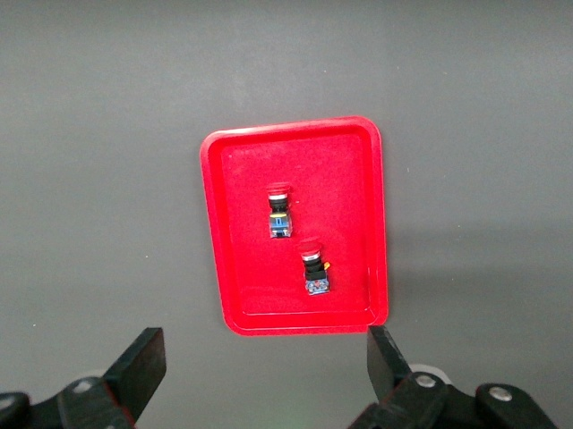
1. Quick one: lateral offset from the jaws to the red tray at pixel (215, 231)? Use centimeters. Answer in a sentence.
Measured left/right from the fingertips, the red tray at pixel (215, 231) sits 10.7 centimeters left.
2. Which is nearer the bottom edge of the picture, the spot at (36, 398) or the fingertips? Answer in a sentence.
The spot at (36, 398) is nearer the bottom of the picture than the fingertips.
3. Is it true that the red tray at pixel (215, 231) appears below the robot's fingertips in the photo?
No.
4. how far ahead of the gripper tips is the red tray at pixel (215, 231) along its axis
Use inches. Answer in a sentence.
Only counting the approach direction, the red tray at pixel (215, 231) is forward of the fingertip plane by 15.2 inches.
